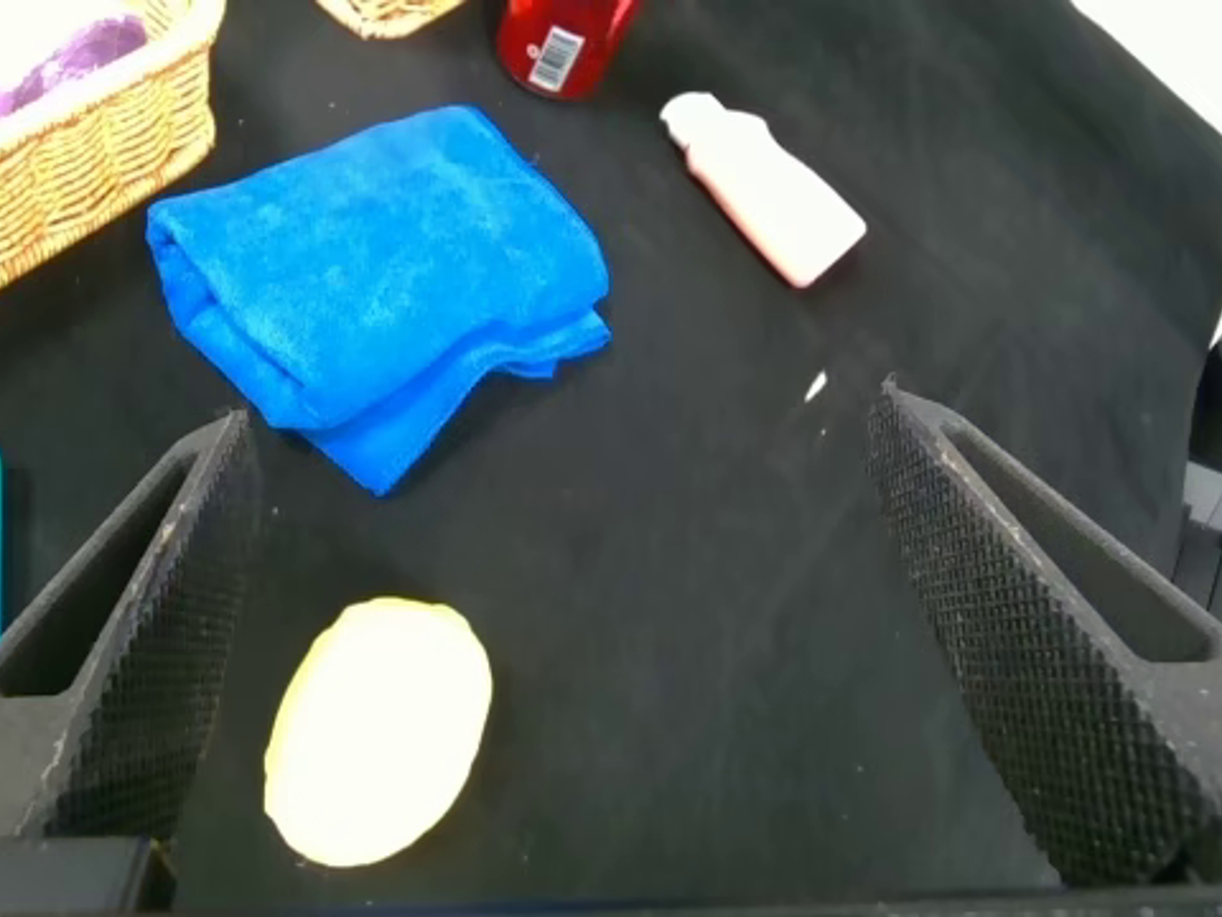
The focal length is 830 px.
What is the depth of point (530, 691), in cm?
29.0
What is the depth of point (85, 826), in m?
0.07
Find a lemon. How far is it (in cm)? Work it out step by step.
Pixel: (375, 727)
Edges: (337, 867), (417, 601)
Span in the image = sqrt((417 - 337)^2 + (867 - 601)^2) = 278 px
Physical span: about 7.7 cm
Depth = focal length * physical span / span in the image = 830 * 7.7 / 278 = 23.0 cm
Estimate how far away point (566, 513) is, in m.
0.32
